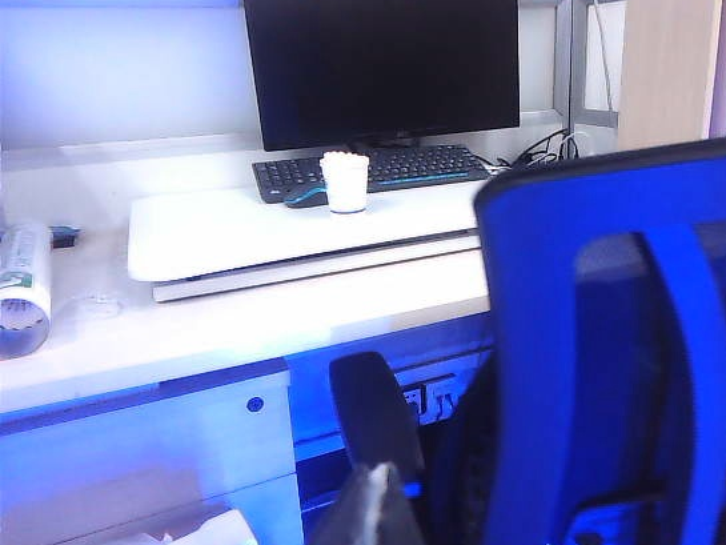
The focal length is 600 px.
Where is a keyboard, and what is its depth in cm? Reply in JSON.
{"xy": [401, 165], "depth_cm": 118.3}
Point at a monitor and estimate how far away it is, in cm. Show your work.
Location: (380, 47)
Edges: (250, 57), (517, 44)
Size in pixels = sqrt((517 - 250)**2 + (57 - 44)**2) = 267 px
Physical size ~ 53.8 cm
Distance = focal length * physical size / size in pixels = 600 * 53.8 / 267 = 120.9 cm
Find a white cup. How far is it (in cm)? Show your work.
Location: (347, 181)
Edges: (343, 213), (345, 152)
Size in pixels = sqrt((345 - 343)**2 + (213 - 152)**2) = 61 px
Physical size ~ 10.0 cm
Distance = focal length * physical size / size in pixels = 600 * 10.0 / 61 = 98.4 cm
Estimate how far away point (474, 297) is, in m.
0.801
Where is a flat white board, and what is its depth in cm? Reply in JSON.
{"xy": [268, 236], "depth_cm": 88.6}
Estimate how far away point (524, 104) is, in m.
1.538
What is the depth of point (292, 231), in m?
0.913
